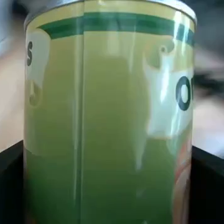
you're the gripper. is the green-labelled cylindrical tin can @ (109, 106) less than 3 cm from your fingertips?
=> No
